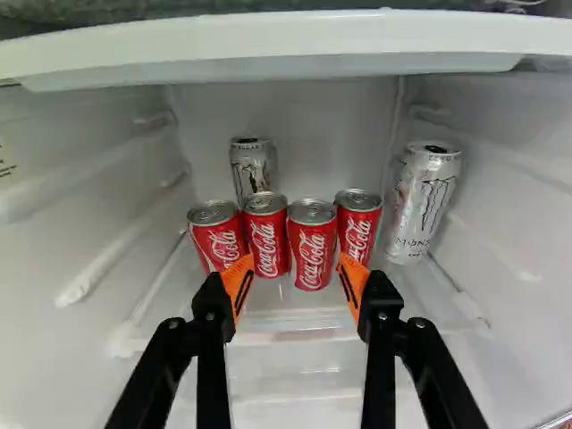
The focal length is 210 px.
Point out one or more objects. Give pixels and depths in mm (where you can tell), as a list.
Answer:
- taller white can [423, 206]: 239 mm
- silver can [253, 170]: 281 mm
- clear shelf [304, 308]
- side wall [500, 206]: 201 mm

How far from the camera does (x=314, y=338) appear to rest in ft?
0.71

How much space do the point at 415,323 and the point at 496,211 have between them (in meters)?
0.17

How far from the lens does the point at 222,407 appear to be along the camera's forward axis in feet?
0.26

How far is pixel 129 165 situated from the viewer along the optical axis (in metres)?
0.25

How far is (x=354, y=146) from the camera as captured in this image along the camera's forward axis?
0.38 metres

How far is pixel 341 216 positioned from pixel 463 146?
161mm

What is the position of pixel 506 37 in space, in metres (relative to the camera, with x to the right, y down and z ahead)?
(0.101, -0.090, 0.096)

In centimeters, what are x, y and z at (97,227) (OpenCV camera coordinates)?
(-19.3, 0.3, 20.4)

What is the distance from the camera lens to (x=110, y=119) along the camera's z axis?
22.1cm

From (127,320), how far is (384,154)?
1.479 ft

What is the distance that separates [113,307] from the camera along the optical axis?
0.22 meters

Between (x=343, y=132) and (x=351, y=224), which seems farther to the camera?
(x=343, y=132)

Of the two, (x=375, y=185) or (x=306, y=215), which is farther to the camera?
(x=375, y=185)

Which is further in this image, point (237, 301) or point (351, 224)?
point (351, 224)

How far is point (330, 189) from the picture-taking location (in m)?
0.42

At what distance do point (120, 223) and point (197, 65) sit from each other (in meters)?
0.21

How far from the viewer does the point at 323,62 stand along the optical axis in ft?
0.35
